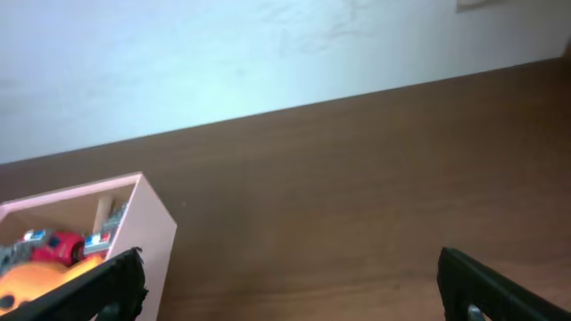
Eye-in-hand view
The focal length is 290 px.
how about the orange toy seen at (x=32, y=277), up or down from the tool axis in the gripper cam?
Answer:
down
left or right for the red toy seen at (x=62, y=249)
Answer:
left
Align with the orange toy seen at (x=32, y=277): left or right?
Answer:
left
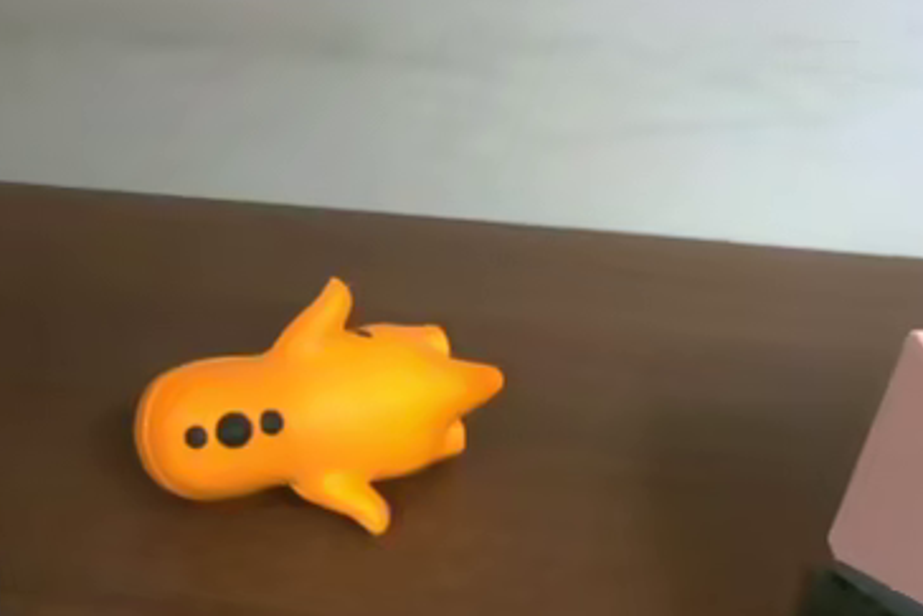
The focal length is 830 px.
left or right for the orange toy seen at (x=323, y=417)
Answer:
left
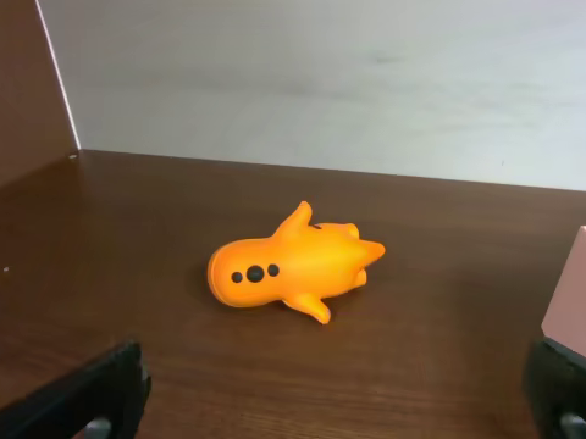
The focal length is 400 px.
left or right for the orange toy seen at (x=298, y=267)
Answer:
left
